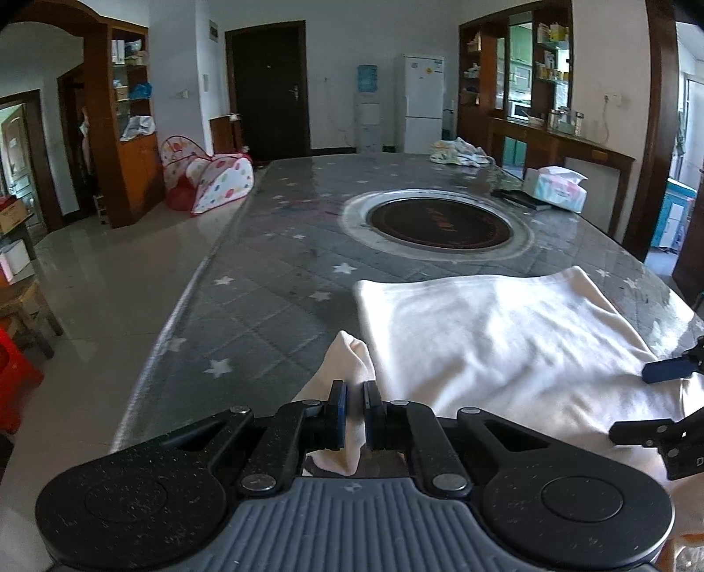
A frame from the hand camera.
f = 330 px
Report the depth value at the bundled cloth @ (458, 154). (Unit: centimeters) roughly 85.3 cm
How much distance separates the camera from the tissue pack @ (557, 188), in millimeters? roughly 541 mm
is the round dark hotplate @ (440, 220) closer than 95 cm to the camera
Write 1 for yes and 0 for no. 1
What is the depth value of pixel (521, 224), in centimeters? roughly 49.6 cm
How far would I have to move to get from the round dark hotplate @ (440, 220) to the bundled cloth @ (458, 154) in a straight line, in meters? roughly 0.494 m
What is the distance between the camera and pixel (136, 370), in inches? roughly 45.1 in
